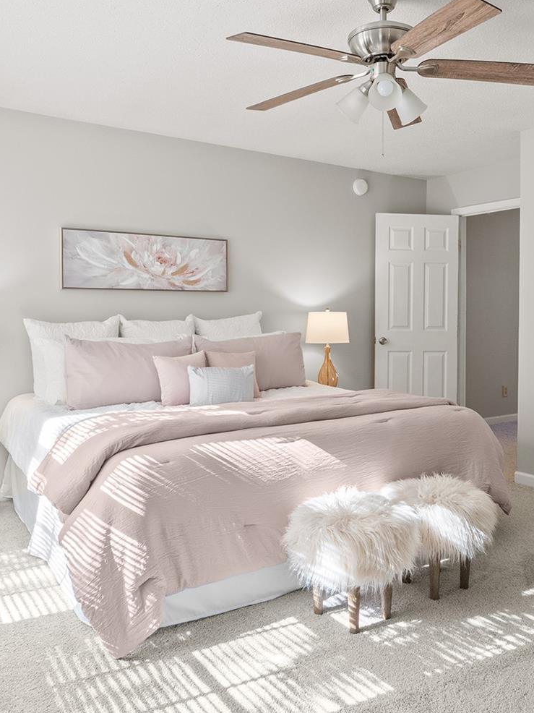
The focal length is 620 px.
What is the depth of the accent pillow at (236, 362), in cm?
397.1
